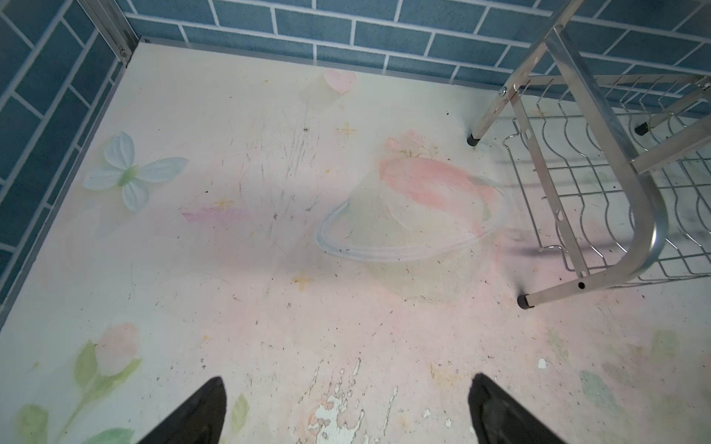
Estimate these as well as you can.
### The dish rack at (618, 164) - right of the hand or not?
yes

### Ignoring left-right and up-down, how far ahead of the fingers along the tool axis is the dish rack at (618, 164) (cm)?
Approx. 13.1 centimeters.

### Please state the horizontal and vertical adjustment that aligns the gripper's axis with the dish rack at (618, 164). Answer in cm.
Right: 20.6 centimeters and up: 5.0 centimeters.

